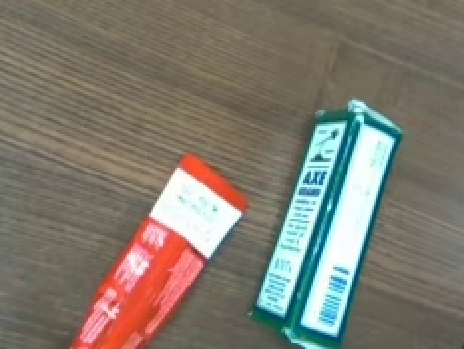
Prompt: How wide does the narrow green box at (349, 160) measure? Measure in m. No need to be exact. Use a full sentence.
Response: The narrow green box at (349, 160) is roughly 0.04m across.

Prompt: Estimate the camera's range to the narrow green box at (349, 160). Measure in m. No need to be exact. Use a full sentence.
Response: Looking through the camera, the narrow green box at (349, 160) is about 0.26m away.

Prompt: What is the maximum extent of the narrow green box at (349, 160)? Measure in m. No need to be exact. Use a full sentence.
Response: At its longest, the narrow green box at (349, 160) measures roughly 0.10m.

